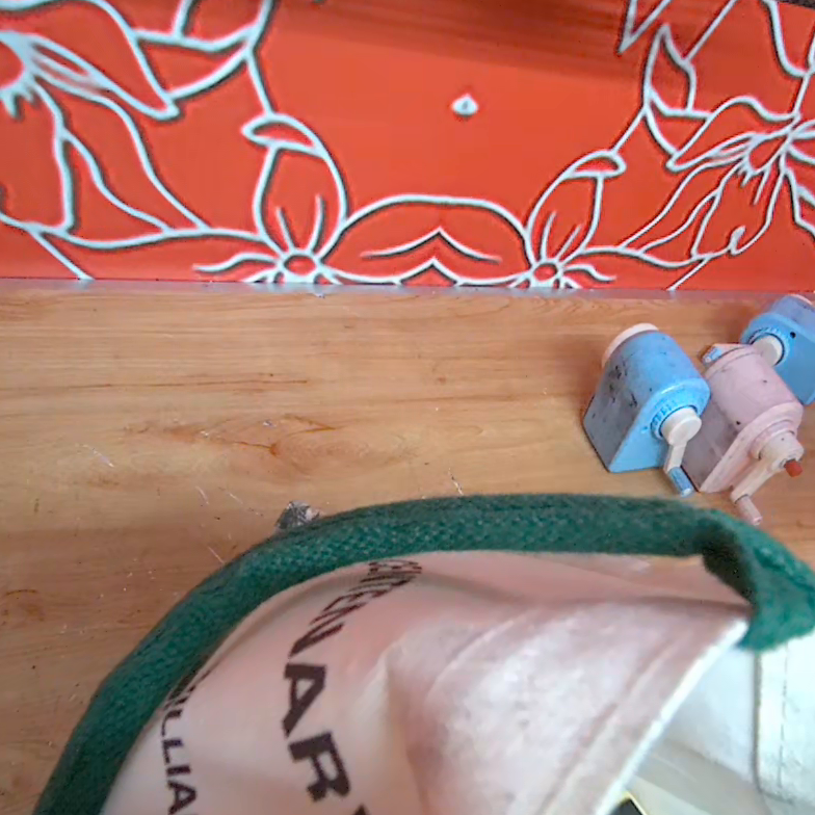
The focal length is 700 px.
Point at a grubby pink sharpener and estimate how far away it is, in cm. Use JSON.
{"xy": [742, 445], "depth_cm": 47.8}
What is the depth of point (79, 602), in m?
0.356
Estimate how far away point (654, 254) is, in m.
0.687
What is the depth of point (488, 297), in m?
0.608
